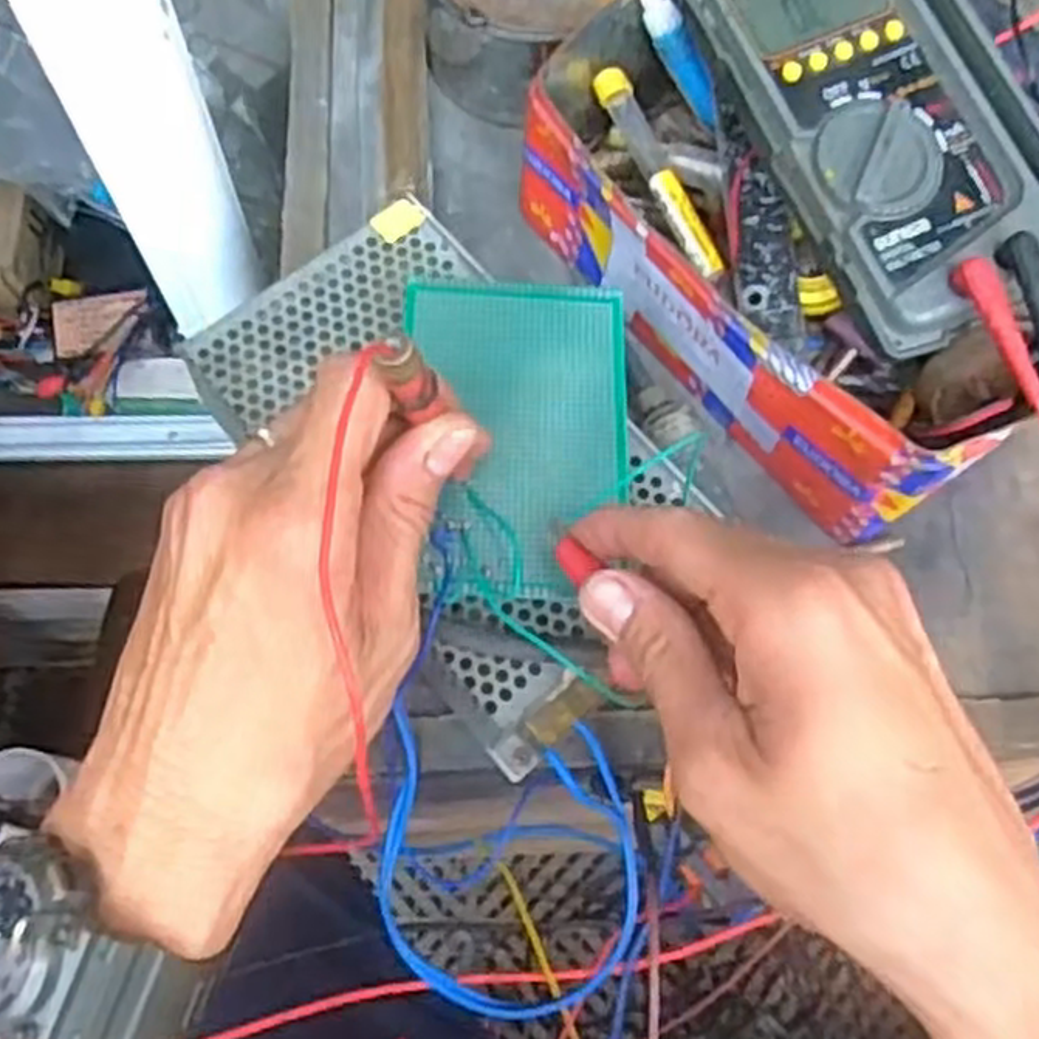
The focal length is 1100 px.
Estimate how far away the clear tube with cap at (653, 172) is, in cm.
46.8
